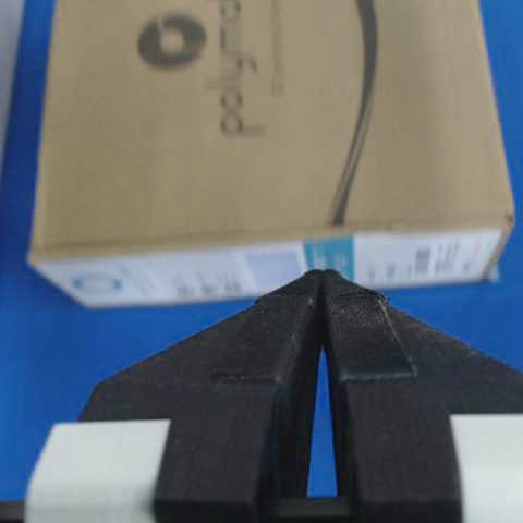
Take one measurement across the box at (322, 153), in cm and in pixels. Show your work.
Real size ~ 19.6 cm
Endpoints: (40, 153), (503, 153)
Size in the image = 503 - 40 = 463 px
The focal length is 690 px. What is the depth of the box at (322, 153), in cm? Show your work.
Depth = focal length * real size / size in the image = 690 * 19.6 / 463 = 29.2 cm
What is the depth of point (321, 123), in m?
0.29
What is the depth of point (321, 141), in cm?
29.3
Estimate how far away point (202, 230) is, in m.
0.28
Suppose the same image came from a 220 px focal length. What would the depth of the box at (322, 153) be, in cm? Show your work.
Depth = focal length * real size / size in the image = 220 * 19.6 / 463 = 9.3 cm
